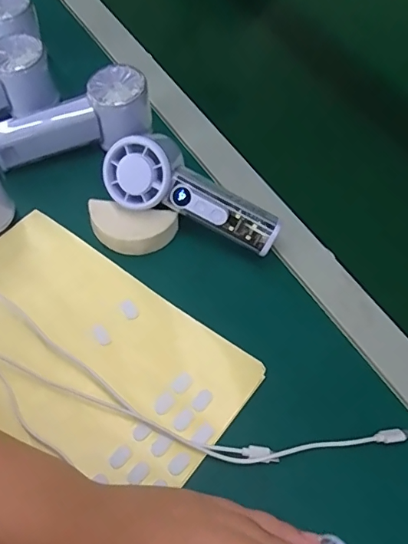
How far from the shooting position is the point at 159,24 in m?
1.653

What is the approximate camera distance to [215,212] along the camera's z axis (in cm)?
39.5

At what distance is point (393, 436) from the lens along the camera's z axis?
0.337m

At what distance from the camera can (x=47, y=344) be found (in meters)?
0.354

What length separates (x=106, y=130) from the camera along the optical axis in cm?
44.9

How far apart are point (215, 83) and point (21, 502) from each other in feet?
5.960

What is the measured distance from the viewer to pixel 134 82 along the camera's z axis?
448mm

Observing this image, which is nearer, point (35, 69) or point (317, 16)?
point (35, 69)

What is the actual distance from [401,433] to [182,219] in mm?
243

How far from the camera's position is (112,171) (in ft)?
1.285

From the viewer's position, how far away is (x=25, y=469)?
0.235 metres

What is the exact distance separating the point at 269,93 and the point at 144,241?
0.695m

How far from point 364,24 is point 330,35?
60mm

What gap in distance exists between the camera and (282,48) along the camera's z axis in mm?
968

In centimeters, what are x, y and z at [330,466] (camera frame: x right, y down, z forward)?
(8.8, 14.1, 32.6)

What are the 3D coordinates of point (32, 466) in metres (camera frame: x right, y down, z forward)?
(-0.096, 0.109, 0.235)

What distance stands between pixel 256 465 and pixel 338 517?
68 millimetres

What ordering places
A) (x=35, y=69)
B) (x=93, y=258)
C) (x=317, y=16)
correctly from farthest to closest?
(x=317, y=16) > (x=35, y=69) > (x=93, y=258)

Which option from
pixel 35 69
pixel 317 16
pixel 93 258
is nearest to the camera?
pixel 93 258

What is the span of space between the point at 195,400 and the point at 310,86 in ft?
2.712

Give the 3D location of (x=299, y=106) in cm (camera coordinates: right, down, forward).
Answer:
(18.0, -31.8, 100.5)

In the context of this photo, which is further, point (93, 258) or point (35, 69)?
point (35, 69)
